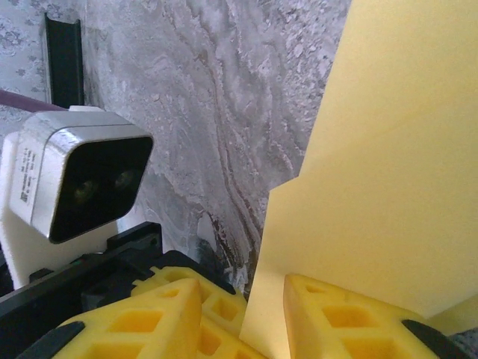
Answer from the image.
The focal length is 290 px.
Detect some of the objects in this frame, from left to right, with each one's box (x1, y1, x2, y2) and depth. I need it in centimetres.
- black plastic bracket: [0, 222, 162, 359], 9.8 cm
- silver depth camera: [10, 111, 153, 243], 9.4 cm
- black plastic bracket: [43, 13, 84, 108], 41.9 cm
- yellow paper: [240, 91, 478, 359], 6.8 cm
- yellow paper: [301, 0, 478, 174], 6.8 cm

